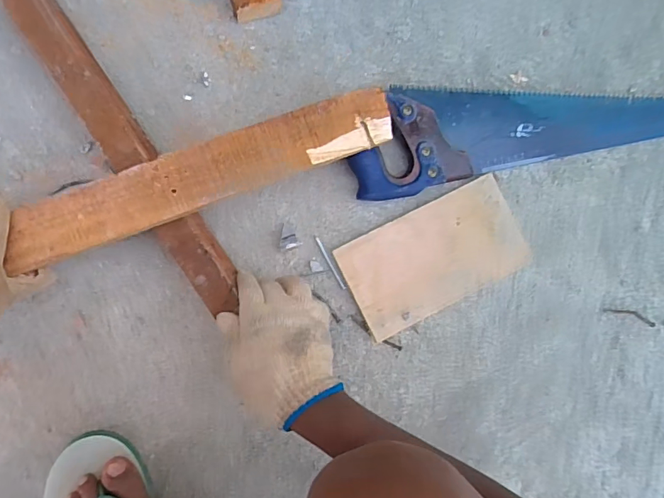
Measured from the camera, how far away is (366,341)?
0.570 m

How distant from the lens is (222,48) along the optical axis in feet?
1.793

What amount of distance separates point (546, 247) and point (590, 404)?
0.212 meters

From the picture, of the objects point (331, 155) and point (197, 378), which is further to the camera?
point (197, 378)

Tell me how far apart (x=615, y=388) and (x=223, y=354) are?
50.7 centimetres

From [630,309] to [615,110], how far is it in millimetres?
261

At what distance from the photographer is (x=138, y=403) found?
1.769ft

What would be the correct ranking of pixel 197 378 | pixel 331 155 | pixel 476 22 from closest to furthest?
pixel 331 155 → pixel 197 378 → pixel 476 22

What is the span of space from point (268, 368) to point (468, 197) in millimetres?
323

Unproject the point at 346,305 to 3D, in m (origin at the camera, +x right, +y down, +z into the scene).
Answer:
(0.017, 0.069, 0.569)

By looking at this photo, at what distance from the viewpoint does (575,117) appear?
2.066 feet

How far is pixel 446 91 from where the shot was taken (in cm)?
60.0

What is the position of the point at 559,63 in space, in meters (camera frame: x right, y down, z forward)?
(0.298, -0.243, 0.622)

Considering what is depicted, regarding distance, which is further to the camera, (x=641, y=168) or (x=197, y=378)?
(x=641, y=168)

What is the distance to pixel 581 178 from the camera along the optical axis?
2.050 ft

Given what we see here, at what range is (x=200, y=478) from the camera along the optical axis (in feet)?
1.745

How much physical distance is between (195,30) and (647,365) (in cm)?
71.2

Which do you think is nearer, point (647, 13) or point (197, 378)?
point (197, 378)

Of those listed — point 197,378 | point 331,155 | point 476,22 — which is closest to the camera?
point 331,155

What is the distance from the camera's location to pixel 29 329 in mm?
529

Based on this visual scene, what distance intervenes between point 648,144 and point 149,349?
0.681 meters

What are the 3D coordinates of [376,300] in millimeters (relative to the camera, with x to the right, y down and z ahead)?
(54, 63, 574)

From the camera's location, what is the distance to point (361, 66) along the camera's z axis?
1.918ft
